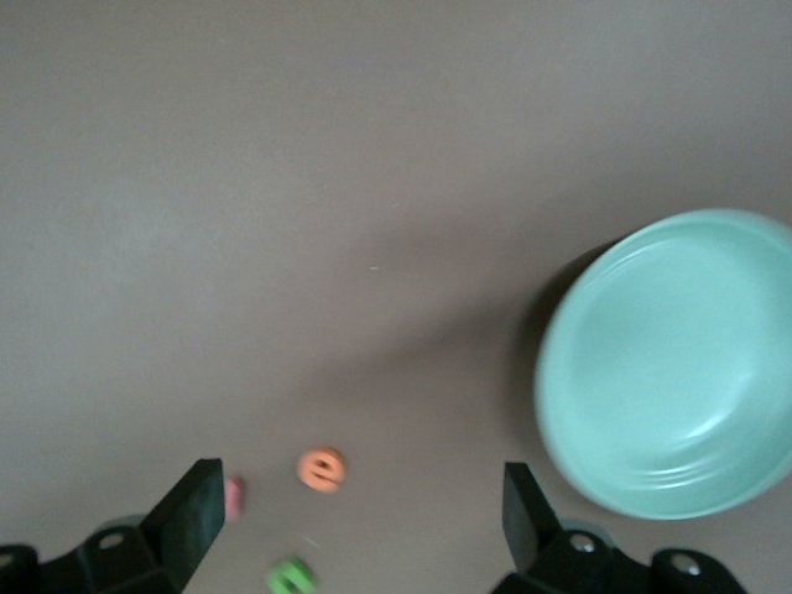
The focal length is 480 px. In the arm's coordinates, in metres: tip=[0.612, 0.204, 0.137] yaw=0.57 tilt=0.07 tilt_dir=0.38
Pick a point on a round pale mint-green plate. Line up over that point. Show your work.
Round pale mint-green plate: pixel (675, 364)
Where the gripper would land: (365, 365)
Gap right in the picture ~ 0.204 m
Gap up in the picture ~ -0.005 m
Picture right, in the arm's axes = (cos(yaw), sin(yaw)) = (cos(0.57), sin(0.57)) = (0.842, 0.540)
Picture up, in the arm's axes = (-sin(yaw), cos(yaw)) = (-0.540, 0.842)
Move = gap right * picture right + gap up * picture up = 0.204 * (0.842, 0.540) + (-0.005) * (-0.540, 0.842) = (0.174, 0.106) m
Goal = tip + move = (0.612, 0.204) + (0.174, 0.106) = (0.786, 0.310) m
Length of the move = sqrt(0.174**2 + 0.106**2) = 0.204 m
Lined up to begin with (within 0.02 m)? 0.204 >= 0.02, so no
